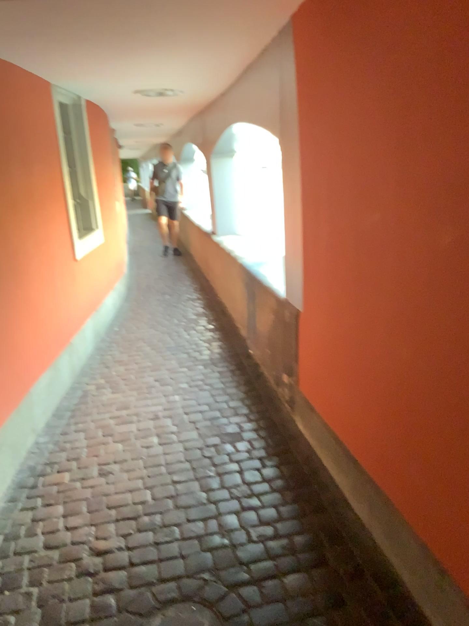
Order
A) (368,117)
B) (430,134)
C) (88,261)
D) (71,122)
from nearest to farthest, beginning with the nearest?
(430,134) → (368,117) → (71,122) → (88,261)

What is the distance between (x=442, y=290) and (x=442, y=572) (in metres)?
0.83

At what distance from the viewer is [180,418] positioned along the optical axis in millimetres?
2994

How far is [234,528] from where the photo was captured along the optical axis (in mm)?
2068

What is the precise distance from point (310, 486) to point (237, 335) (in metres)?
2.13

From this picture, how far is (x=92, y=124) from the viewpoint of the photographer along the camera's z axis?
474cm

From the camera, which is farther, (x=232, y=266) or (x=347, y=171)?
(x=232, y=266)

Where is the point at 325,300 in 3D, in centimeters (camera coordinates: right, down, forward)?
(39, -5, 230)

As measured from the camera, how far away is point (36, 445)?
8.91 ft

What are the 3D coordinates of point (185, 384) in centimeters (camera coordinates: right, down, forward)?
(-33, 48, 346)

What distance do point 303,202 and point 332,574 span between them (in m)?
1.56

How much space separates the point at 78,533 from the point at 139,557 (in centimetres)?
31

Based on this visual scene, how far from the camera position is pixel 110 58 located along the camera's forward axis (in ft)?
9.28

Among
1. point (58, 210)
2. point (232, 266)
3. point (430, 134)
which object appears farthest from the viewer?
point (232, 266)

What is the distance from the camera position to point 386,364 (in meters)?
1.77

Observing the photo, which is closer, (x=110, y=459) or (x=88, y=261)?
(x=110, y=459)

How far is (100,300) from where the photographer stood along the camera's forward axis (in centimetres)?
474

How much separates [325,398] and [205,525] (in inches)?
30.3

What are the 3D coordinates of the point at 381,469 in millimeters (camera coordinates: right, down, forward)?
(523, 568, 1883)

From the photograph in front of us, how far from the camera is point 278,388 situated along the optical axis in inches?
125

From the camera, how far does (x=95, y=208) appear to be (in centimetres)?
464

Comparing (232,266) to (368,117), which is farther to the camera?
(232,266)

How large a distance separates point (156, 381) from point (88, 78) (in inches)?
80.8
